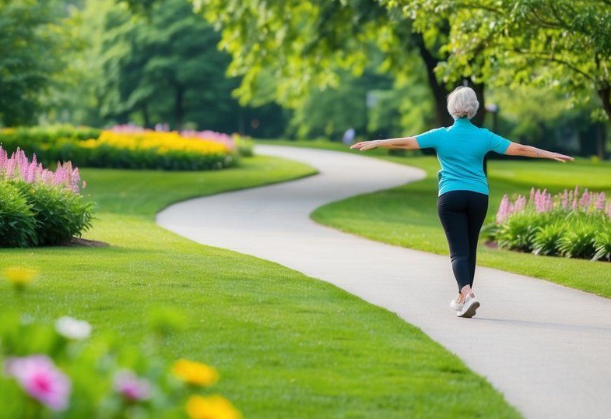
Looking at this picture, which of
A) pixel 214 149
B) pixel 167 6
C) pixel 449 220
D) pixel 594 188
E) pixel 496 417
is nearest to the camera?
pixel 496 417

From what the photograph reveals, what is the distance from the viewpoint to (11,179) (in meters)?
14.3

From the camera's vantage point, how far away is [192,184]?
28.8m

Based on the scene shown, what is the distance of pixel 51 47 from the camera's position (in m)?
31.6

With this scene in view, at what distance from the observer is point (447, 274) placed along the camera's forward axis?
1227 cm

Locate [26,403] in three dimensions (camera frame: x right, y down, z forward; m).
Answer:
(-0.83, 0.57, 3.13)

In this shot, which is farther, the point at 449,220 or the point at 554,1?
the point at 554,1

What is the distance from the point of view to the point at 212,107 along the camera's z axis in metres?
62.7

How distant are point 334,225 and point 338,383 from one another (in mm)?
13591

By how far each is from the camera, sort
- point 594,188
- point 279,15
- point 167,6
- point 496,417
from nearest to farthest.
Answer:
point 496,417, point 279,15, point 594,188, point 167,6

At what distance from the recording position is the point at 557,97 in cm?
4779

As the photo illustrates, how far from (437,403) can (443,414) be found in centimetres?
20

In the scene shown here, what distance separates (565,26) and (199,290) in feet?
27.6

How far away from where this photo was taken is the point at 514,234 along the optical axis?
16232 millimetres

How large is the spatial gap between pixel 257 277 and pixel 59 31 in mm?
25580

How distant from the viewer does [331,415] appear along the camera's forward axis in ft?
18.1

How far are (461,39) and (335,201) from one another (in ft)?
27.4

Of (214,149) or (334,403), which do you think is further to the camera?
(214,149)

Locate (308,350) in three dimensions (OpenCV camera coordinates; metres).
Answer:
(0.02, 0.95, 7.09)

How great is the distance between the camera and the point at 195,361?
256 inches

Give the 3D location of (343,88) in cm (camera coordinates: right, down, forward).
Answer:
(241, -764, 6567)

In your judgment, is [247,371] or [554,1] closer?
[247,371]

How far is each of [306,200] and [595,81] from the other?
8632 millimetres
